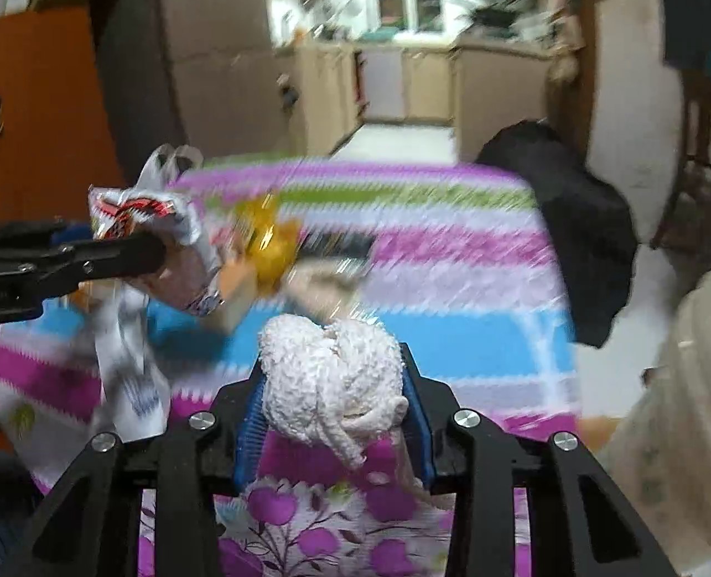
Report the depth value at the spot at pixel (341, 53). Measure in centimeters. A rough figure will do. 201 centimeters
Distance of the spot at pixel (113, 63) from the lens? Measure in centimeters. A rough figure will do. 67 centimeters
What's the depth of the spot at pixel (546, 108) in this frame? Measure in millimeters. 1262 millimeters
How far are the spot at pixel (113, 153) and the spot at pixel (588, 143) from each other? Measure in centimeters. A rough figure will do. 176 centimeters
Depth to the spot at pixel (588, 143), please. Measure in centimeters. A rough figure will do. 107 centimeters
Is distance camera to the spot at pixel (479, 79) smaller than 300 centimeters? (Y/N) Y
